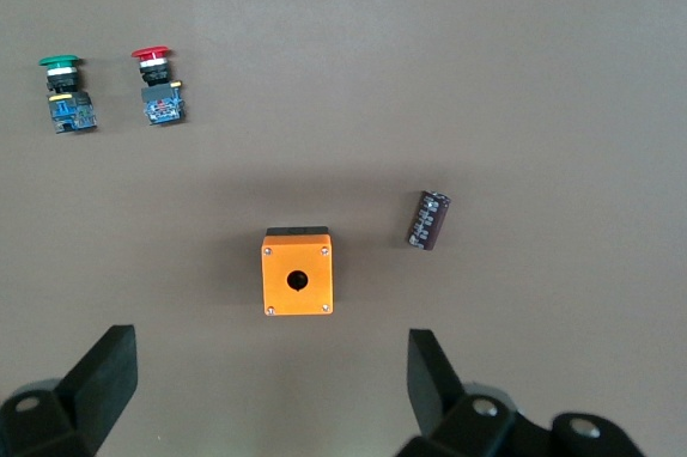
Wider than 3.5 cm? I mean the orange box. True or false?

true

what is distance of the orange box to the camera
I need it in cm. No need to be exact.

48 cm

